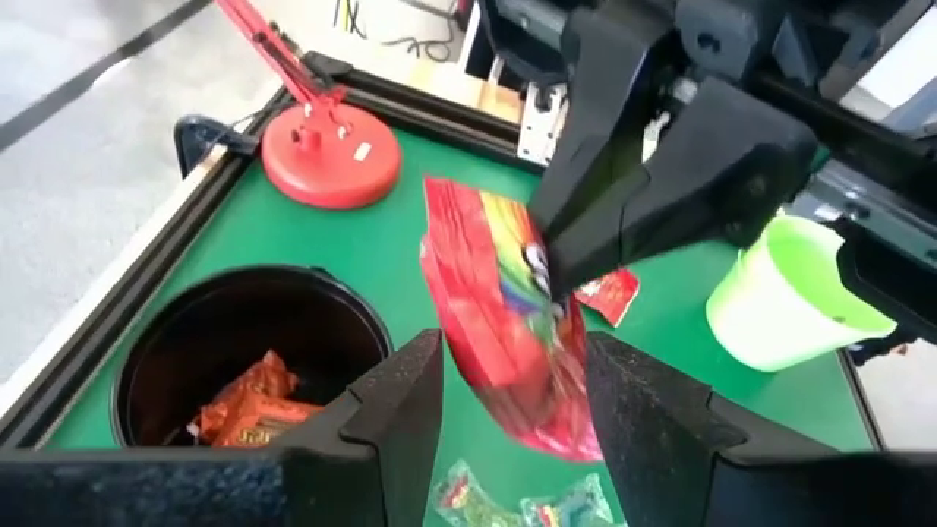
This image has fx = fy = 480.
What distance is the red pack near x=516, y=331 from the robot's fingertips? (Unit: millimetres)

Approximately 8 mm

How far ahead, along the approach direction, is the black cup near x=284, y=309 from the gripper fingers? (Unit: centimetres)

Approximately 20.8 cm

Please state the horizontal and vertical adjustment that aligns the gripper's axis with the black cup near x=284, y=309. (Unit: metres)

Left: 0.144 m, down: 0.086 m

